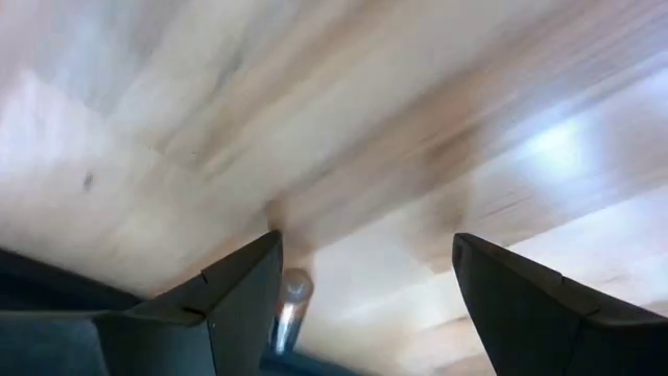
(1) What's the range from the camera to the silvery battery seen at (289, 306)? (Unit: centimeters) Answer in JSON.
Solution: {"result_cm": 13.2}
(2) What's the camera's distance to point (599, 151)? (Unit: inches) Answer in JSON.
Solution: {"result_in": 3.4}
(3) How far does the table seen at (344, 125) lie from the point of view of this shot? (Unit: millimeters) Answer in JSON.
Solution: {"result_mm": 78}
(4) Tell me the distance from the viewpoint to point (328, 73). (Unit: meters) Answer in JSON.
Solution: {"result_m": 0.068}
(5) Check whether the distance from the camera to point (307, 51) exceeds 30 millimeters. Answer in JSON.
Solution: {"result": true}
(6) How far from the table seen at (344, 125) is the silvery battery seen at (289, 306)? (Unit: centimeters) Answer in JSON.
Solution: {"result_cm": 8.4}
